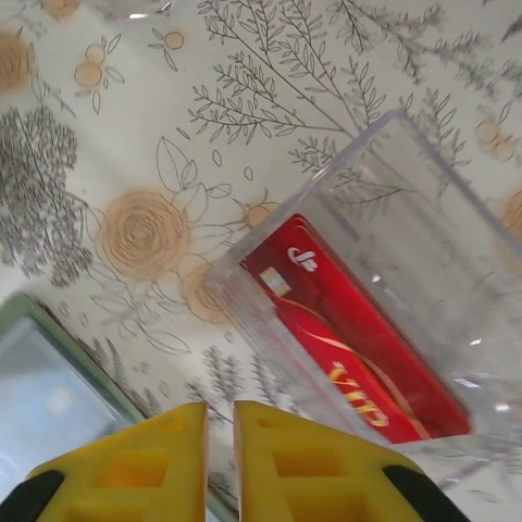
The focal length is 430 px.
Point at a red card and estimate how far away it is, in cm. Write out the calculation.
Pixel: (325, 307)
Opposite edges: (268, 239), (432, 436)
Span in pixels = √((432 - 268)² + (436 - 239)²) = 256 px
Physical span ≈ 8.6 cm
Distance from the camera = focal length · physical span / span in pixels = 430 · 8.6 / 256 = 14.4 cm
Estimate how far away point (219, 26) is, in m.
0.189
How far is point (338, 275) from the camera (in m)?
0.135
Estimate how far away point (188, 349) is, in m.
0.188
